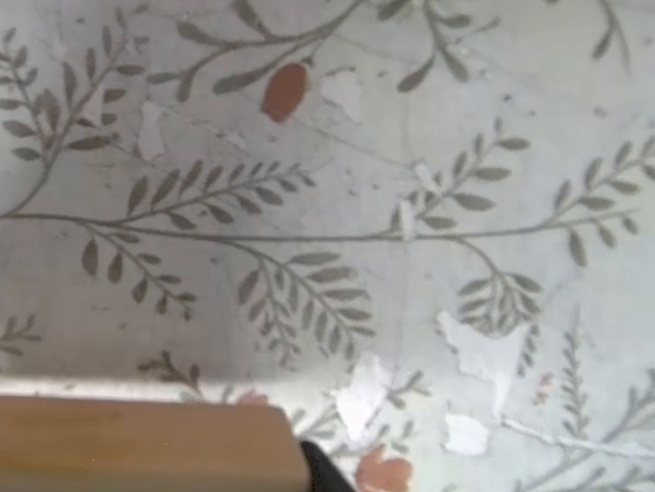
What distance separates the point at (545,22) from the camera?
126 mm
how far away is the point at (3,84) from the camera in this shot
94 mm
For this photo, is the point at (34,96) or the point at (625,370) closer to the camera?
the point at (34,96)
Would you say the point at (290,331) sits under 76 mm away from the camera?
no
